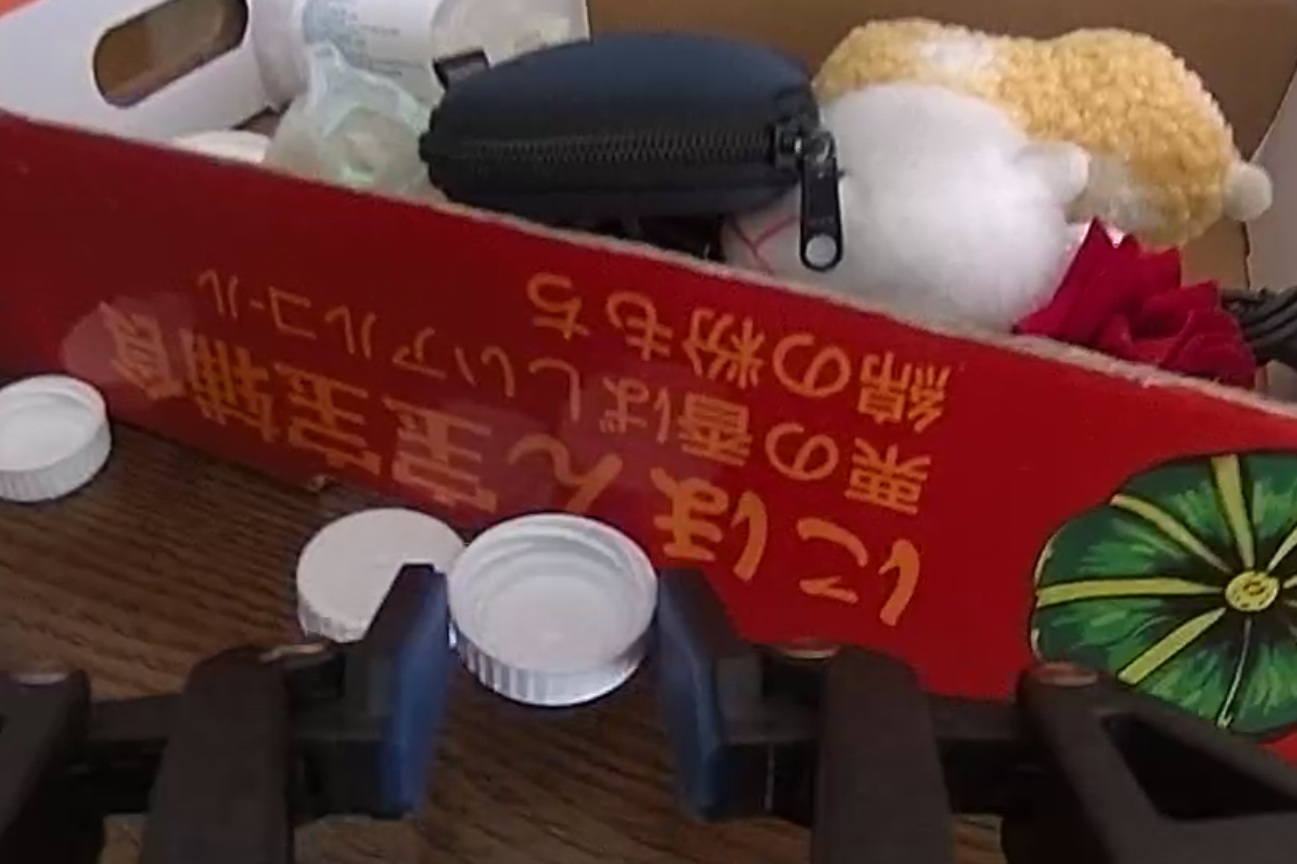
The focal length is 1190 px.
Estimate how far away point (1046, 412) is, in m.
0.14
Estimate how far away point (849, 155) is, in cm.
20.2
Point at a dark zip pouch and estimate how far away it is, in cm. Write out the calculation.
Pixel: (589, 132)
Opposite edges: (445, 96), (838, 165)
Size in pixels = √((838 - 445)² + (165 - 96)²) = 399 px
Real size ≈ 7.0 cm
Distance = focal length × real size / size in pixels = 1190 × 7.0 / 399 = 20.9 cm
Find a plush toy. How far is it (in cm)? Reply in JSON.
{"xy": [1119, 96], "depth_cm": 23.3}
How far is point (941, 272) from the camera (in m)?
0.19
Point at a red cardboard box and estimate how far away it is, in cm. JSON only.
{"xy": [977, 505], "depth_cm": 15.0}
